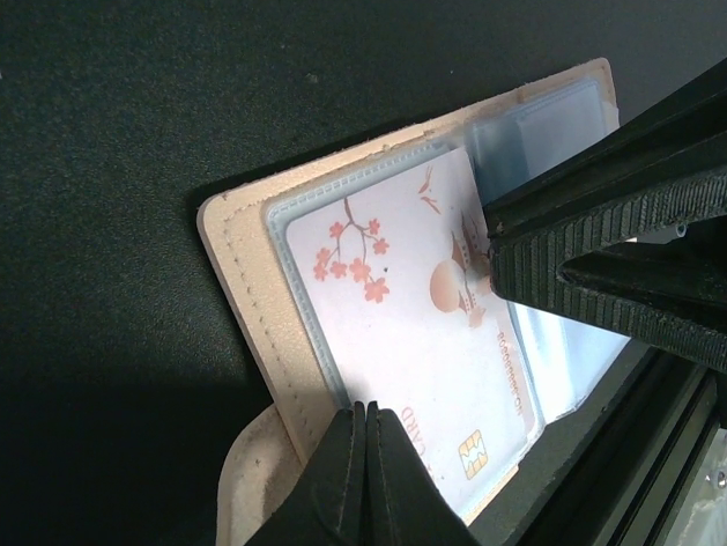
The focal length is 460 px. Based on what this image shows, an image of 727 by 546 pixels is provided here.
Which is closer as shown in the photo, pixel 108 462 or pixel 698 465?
pixel 108 462

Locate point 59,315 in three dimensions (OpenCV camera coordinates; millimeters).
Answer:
(-46, 6, 68)

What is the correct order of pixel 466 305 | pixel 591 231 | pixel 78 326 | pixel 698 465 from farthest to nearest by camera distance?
pixel 698 465 > pixel 466 305 > pixel 591 231 > pixel 78 326

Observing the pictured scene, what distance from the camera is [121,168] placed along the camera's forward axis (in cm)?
7.3

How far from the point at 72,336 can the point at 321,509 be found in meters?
0.046

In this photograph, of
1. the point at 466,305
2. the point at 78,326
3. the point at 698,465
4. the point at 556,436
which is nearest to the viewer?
the point at 78,326

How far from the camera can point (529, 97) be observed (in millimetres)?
134

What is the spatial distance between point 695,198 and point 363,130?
0.221 ft

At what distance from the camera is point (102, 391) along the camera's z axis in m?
0.072

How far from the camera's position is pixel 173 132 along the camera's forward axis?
77 millimetres

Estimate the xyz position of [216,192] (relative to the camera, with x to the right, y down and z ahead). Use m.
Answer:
(-0.027, -0.015, 0.082)

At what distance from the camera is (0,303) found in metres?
0.064

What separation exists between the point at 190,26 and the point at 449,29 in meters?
0.070

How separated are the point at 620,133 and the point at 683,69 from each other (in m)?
0.167

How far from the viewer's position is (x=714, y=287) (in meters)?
0.114

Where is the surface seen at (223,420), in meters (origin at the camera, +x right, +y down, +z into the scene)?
(-0.026, 0.028, 0.084)

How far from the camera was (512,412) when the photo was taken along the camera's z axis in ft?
0.421

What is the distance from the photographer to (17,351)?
65mm

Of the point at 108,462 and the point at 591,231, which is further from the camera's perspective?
the point at 591,231

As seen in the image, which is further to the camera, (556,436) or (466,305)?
(556,436)

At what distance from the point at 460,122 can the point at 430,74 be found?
0.047 ft

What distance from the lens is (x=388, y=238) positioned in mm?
101

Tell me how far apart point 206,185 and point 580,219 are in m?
0.075
